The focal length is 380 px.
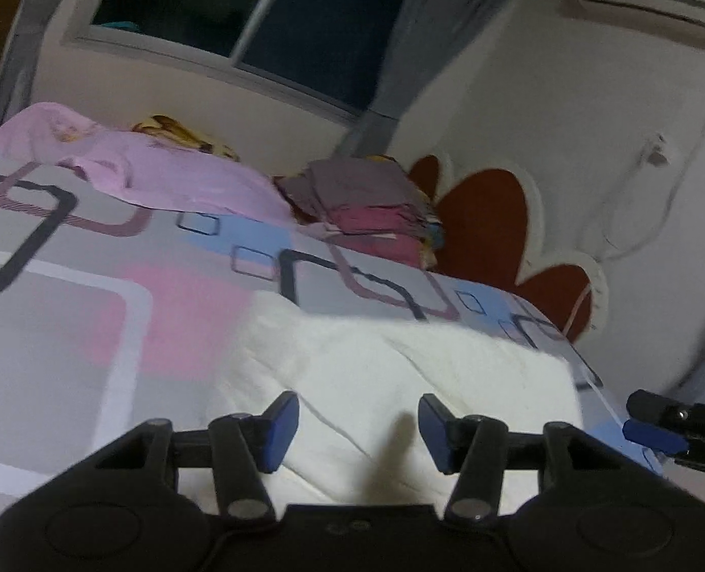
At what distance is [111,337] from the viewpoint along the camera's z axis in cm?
27.9

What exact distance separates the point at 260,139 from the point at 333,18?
0.751 meters

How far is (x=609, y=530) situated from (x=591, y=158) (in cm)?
158.1

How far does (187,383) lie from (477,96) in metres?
2.115

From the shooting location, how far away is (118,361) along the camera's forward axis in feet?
0.865

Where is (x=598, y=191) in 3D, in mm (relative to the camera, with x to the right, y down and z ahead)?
(923, -372, 1181)

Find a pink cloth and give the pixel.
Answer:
(131,170)

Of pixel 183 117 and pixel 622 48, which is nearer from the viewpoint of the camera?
pixel 622 48

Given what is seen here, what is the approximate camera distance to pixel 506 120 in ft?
5.381

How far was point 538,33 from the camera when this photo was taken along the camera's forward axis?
4.929 ft

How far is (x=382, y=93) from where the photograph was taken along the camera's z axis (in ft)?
5.882

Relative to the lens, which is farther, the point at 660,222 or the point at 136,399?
the point at 660,222

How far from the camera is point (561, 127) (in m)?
1.361

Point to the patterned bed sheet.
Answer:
(55,353)

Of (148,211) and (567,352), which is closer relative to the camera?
(148,211)

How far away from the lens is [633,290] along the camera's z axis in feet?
3.319

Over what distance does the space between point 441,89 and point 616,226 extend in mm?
1277

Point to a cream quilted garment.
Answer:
(395, 368)

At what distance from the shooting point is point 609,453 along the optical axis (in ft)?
0.230

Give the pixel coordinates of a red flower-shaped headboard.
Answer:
(497, 221)

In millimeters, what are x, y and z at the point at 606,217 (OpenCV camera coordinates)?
(920, -265, 1144)
